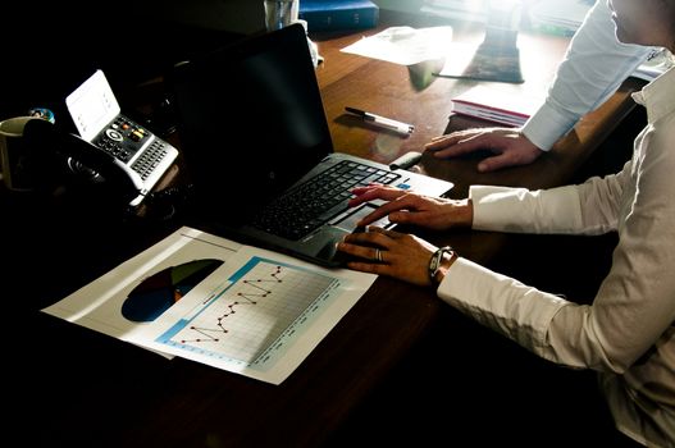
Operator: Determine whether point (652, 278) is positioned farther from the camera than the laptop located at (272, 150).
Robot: no
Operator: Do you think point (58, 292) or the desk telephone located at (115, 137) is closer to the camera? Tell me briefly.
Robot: point (58, 292)
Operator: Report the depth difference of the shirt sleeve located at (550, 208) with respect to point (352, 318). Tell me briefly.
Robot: By about 198mm.
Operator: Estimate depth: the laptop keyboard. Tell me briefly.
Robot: Maybe 1246mm.
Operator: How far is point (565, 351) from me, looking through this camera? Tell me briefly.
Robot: About 1085mm.
